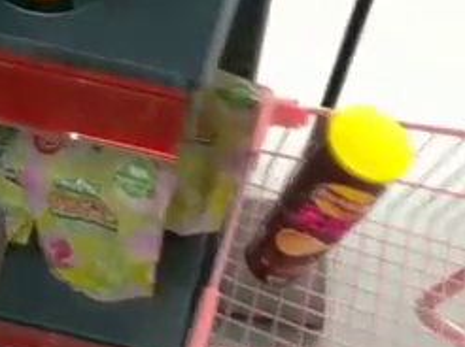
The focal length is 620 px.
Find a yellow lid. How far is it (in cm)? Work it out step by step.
Pixel: (369, 142)
Endpoints: (330, 119), (407, 170)
Size in pixels = √((407 - 330)² + (170 - 119)²) = 92 px
True size ≈ 6.8 cm
Depth = focal length × true size / size in pixels = 620 × 6.8 / 92 = 45.8 cm
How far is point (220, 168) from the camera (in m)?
0.691
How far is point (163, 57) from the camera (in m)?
0.320
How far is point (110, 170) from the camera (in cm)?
58.0
